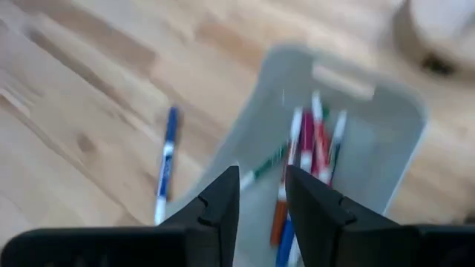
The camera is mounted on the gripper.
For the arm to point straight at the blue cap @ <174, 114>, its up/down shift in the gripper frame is 0.025 m down.
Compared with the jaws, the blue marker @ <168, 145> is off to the left.
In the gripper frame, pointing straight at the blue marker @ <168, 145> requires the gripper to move down.
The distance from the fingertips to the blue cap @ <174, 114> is 0.214 m.
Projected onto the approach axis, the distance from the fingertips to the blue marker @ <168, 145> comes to 0.166 m.
